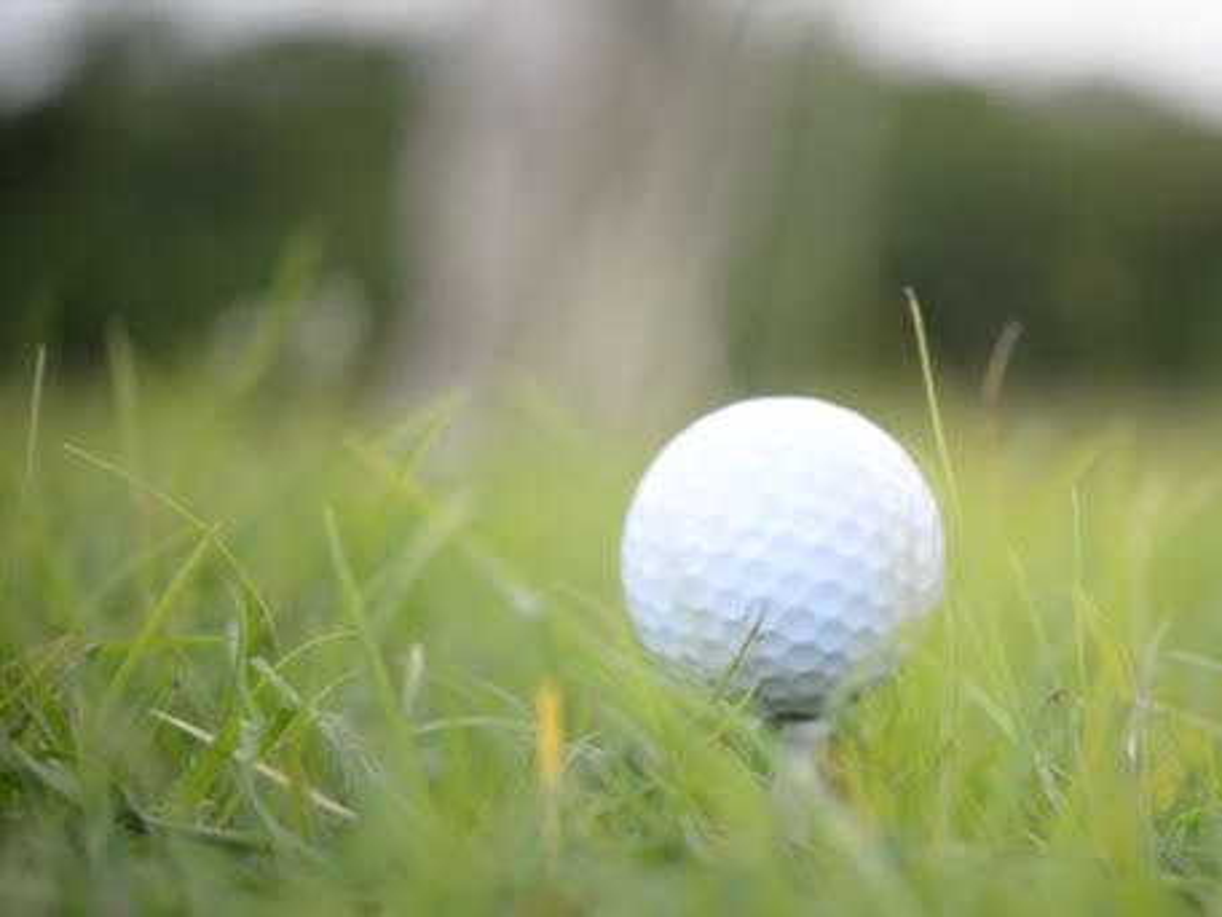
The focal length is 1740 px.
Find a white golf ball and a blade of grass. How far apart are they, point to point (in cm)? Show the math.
White golf ball: pixel (781, 551), depth ≈ 23.6 cm
Blade of grass: pixel (373, 660), depth ≈ 21.0 cm
Gap in the image plane ≈ 5.0 cm
Depth gap = 23.6 − 21.0 = 2.6 cm
Total distance = √(gap in the image plane² + depth gap²) = √(5.0² + 2.6²) = 5.6 cm
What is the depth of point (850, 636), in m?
0.235
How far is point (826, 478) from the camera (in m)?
0.238
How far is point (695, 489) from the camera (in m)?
0.240
